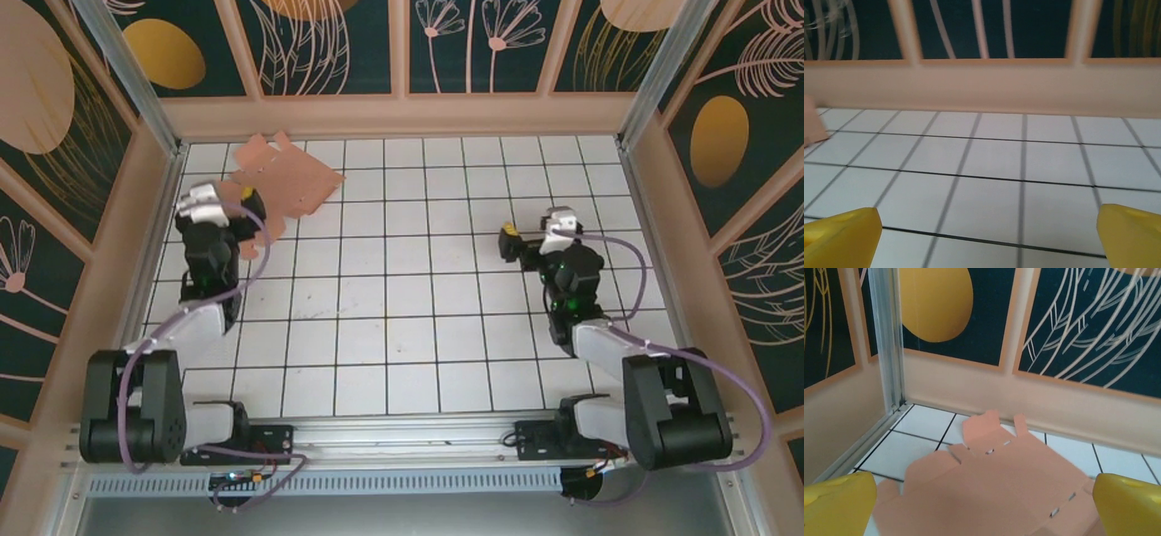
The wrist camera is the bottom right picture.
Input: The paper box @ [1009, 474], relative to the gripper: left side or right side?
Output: Right.
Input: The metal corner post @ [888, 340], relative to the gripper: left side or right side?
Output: Left.
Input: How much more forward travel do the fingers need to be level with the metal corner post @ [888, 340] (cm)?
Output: 39.8 centimetres.
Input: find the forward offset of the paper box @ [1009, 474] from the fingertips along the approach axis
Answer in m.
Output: 0.209 metres.
